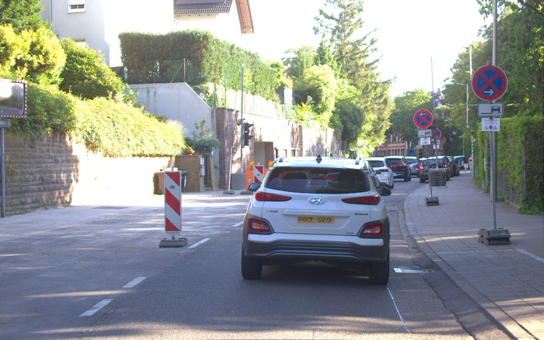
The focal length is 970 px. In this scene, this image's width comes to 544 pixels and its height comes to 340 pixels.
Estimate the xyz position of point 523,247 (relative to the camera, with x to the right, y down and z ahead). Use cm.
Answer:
(404, 129, 1547)

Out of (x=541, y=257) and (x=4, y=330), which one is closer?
(x=4, y=330)

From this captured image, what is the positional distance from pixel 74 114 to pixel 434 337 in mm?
21713

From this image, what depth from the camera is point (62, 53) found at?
38.0 m

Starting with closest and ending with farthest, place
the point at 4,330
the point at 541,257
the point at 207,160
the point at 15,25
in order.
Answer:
the point at 4,330
the point at 541,257
the point at 15,25
the point at 207,160

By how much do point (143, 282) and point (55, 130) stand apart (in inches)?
655

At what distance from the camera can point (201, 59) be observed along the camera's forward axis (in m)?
47.4

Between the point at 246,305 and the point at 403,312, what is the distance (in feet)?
5.31

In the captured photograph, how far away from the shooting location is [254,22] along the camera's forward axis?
77141mm

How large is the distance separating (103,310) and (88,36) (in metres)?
40.7

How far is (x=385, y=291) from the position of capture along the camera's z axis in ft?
37.6

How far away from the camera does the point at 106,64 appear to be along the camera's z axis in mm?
45604

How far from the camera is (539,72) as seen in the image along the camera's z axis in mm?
28954

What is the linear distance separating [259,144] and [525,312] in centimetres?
4229

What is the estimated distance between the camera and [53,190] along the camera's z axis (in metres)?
27.5

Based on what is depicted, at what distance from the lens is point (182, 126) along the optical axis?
4188cm

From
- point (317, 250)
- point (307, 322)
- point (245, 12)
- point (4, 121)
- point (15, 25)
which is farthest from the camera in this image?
point (245, 12)

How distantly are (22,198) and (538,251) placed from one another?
14.7 metres

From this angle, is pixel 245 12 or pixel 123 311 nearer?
pixel 123 311

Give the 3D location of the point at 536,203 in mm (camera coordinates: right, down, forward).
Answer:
(6971, 966, 25430)

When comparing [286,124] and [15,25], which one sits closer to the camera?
[15,25]

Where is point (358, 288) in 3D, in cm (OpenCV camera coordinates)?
(104, 143, 1145)

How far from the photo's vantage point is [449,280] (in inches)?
483
